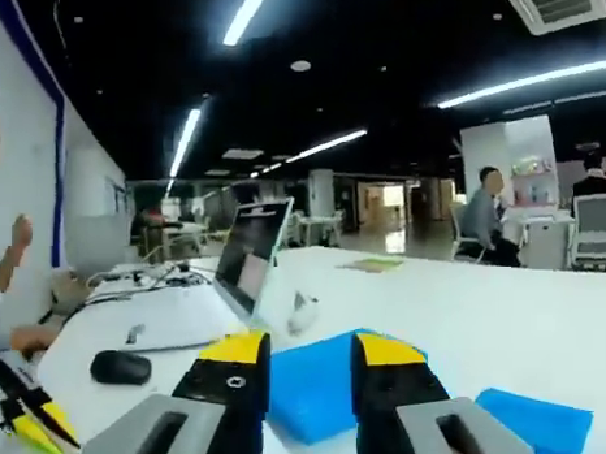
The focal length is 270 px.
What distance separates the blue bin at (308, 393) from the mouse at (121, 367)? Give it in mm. 255 millimeters
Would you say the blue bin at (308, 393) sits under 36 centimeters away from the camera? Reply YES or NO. YES
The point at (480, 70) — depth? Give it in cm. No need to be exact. 237 centimeters
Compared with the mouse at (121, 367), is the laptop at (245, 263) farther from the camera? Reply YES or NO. YES
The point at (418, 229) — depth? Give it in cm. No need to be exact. 421 centimeters
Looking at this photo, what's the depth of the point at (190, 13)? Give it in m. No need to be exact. 1.70 meters
